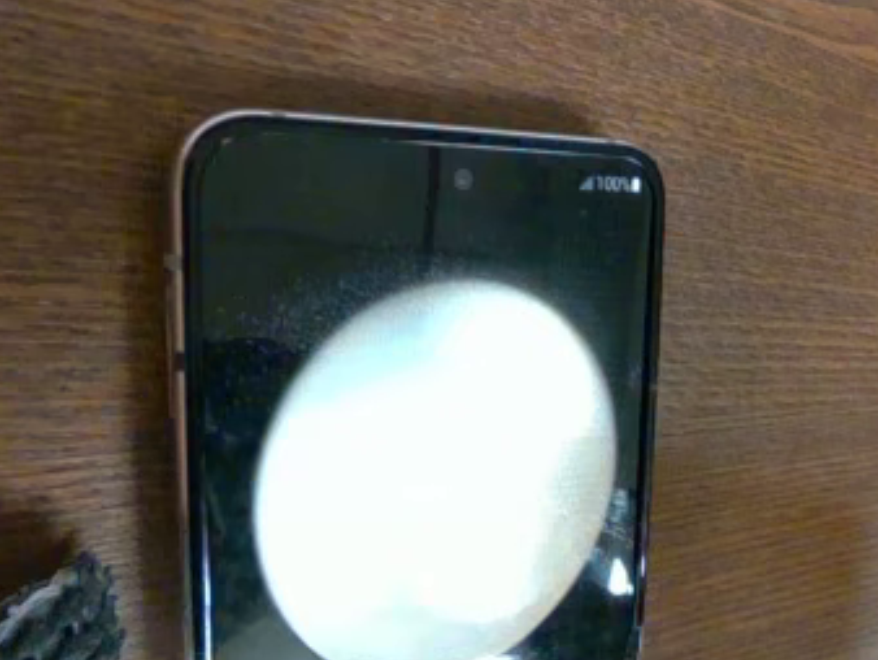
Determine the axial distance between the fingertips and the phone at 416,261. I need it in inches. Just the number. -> 1.3
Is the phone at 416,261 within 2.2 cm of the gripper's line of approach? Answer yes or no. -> No
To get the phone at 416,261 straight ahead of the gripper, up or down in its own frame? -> up
